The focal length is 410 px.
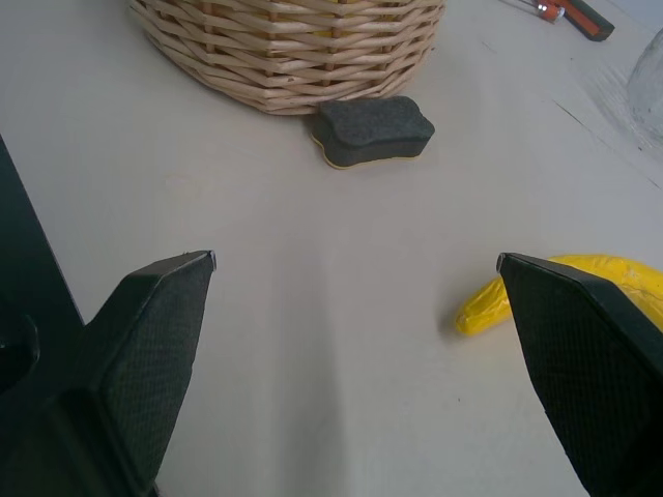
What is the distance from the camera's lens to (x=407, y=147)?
23.6cm

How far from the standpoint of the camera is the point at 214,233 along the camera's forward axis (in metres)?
0.193

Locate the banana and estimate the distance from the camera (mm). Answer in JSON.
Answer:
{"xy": [620, 271], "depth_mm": 208}

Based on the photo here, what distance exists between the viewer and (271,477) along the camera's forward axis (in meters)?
0.140

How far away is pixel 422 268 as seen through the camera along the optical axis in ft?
0.694

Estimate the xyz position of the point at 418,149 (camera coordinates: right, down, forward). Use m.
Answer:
(0.054, -0.057, 0.240)

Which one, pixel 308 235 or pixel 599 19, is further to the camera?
pixel 599 19

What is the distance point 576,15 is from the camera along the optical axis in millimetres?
485

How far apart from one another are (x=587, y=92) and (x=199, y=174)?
0.377 m

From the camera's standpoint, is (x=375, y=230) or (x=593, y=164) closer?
(x=375, y=230)

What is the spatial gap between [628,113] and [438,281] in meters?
0.314

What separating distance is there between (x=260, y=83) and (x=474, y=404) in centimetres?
18.5

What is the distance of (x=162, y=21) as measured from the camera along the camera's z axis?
0.695ft

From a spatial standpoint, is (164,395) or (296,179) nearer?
(164,395)

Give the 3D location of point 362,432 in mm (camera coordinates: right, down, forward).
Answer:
(14, 72, 157)

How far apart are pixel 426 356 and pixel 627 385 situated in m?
0.127

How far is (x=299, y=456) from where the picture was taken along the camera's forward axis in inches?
5.79

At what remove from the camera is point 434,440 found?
162mm
